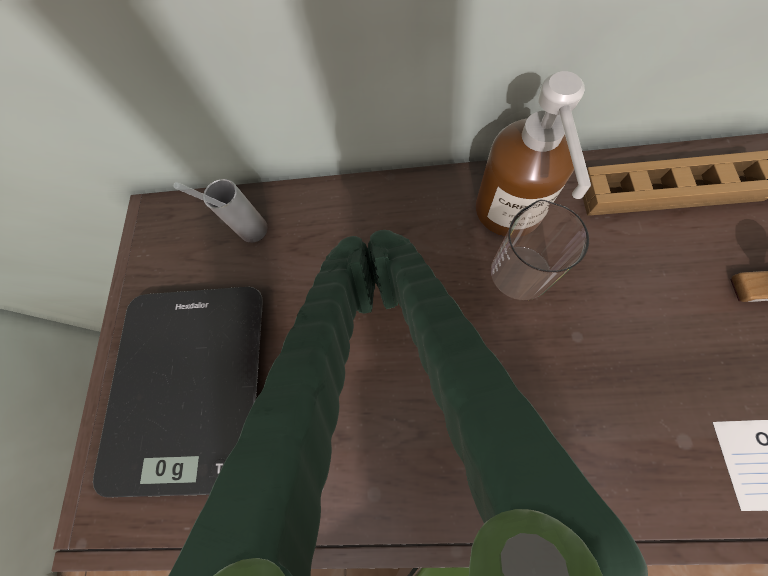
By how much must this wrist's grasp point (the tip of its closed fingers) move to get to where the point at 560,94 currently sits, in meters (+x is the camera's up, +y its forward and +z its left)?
(0.132, 0.034, -0.142)

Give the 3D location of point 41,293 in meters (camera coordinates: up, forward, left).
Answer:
(-0.014, 0.879, 0.856)

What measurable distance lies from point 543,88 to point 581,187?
0.09 metres

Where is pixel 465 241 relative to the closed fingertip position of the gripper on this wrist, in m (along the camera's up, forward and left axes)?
(0.042, 0.199, -0.108)

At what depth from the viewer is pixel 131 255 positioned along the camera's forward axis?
0.47m

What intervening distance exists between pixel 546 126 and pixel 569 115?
3.9cm

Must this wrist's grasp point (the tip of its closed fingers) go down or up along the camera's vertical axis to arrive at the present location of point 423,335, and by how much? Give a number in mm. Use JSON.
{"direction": "down", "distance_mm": 32}

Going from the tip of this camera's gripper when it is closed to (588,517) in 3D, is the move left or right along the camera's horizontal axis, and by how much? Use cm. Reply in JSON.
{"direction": "right", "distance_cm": 4.2}

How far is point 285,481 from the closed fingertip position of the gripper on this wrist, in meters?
0.17

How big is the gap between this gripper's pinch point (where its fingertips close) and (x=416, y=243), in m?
0.21

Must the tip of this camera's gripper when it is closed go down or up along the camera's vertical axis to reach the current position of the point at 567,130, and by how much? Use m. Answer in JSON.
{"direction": "up", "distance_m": 0.104}

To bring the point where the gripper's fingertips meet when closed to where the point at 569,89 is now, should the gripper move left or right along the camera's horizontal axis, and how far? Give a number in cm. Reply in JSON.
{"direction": "right", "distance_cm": 14.9}

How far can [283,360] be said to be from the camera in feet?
0.40

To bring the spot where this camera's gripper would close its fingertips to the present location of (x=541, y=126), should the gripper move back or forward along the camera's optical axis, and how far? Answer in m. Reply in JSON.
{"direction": "forward", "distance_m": 0.077}

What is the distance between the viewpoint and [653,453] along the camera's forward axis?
1.123 feet

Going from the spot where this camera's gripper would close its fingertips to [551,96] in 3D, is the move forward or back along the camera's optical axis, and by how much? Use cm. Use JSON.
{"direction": "forward", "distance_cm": 3.7}

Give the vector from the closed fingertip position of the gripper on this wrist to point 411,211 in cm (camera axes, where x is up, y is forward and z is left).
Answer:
(8.3, 21.9, -4.3)

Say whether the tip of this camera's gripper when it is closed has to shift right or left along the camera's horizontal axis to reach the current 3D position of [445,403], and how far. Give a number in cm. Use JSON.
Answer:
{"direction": "right", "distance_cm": 2.5}

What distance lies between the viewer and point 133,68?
0.33 meters
